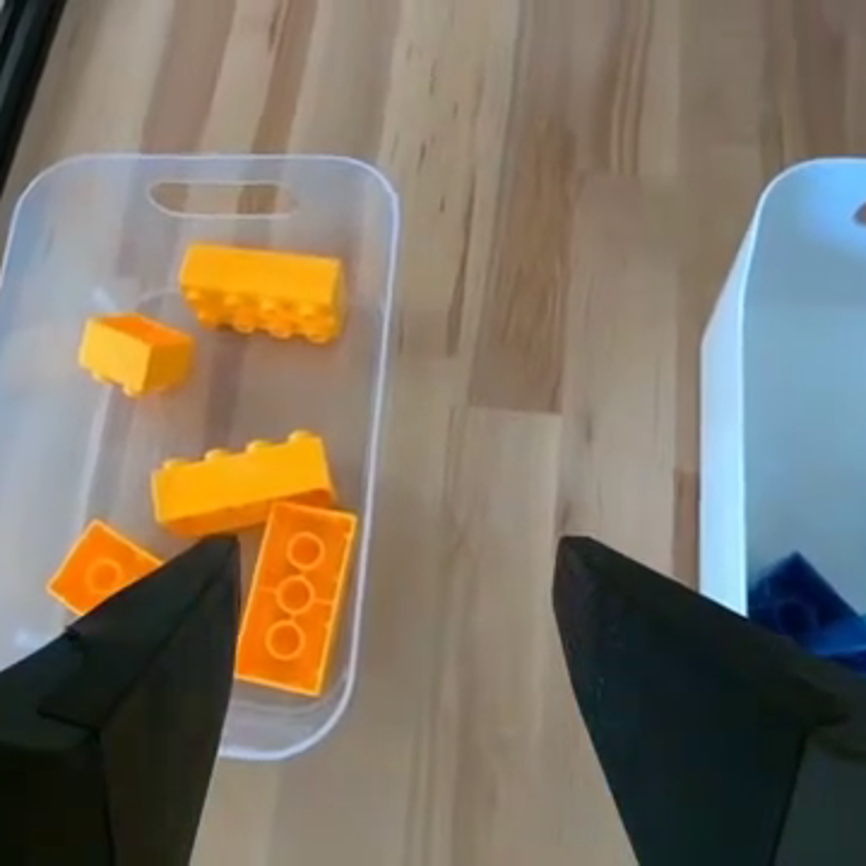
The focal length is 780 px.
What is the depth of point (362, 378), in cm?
33.0
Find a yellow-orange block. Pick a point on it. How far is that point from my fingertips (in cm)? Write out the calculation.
Where the fingertips would meet: at (412, 577), depth ≈ 11.0 cm
Yellow-orange block: at (289, 633), depth ≈ 27.7 cm
Ahead = object depth − fingertip depth = 27.7 − 11.0 = 16.7 cm
Right of the fingertips ≈ -2.8 cm
Down from the fingertips ≈ 4.9 cm
Straight-line distance = √(ahead² + right² + down²) = √(16.7² + (-2.8)² + 4.9²) = 17.6 cm
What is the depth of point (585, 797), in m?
0.27
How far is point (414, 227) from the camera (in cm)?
35.2
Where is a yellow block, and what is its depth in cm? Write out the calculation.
Location: (256, 289)
Edges: (180, 284), (343, 302)
Apparent size = √((343 − 180)² + (302 − 284)²) = 164 px
Physical size ≈ 6.7 cm
Depth = focal length × physical size / apparent size = 780 × 6.7 / 164 = 31.9 cm
